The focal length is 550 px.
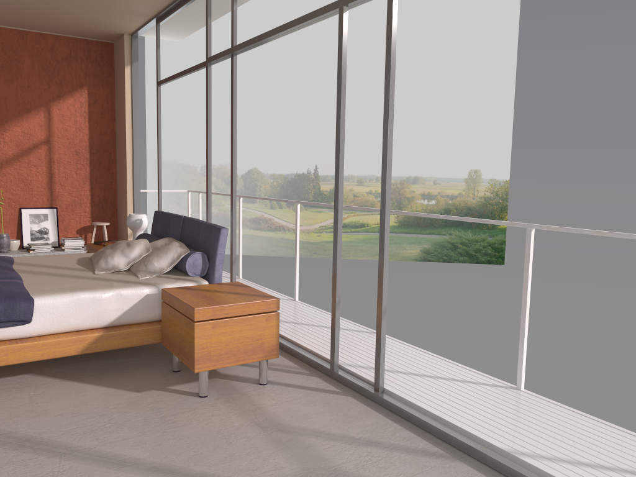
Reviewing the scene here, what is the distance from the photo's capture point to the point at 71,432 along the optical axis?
283cm

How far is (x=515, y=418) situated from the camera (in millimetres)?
2932

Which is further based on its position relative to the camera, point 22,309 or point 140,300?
point 140,300

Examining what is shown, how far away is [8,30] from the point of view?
711 centimetres

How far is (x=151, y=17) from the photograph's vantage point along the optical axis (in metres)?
6.54

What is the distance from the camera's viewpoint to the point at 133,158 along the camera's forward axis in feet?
24.8

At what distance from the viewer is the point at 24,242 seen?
7.38 m

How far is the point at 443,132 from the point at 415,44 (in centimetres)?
386

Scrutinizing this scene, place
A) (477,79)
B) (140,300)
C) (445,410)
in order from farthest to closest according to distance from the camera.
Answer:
(477,79), (140,300), (445,410)

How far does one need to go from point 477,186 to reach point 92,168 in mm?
18570

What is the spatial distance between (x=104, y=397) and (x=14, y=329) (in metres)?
0.68

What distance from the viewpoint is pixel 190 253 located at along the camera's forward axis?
4.13 metres

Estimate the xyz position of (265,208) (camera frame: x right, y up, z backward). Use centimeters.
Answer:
(-235, 132, -2462)

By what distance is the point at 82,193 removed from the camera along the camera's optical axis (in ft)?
25.6

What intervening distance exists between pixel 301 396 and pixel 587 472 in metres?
1.59

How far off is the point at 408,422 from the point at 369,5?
22871 mm

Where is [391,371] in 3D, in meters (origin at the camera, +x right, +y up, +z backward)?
(0.48, -0.87, -3.60)

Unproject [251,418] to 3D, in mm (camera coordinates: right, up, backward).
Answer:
(-368, -994, -3035)

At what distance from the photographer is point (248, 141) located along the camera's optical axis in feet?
80.0

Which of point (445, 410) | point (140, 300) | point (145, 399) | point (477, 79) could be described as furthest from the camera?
point (477, 79)

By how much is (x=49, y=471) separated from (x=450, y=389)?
2185 millimetres

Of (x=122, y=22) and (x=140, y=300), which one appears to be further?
(x=122, y=22)
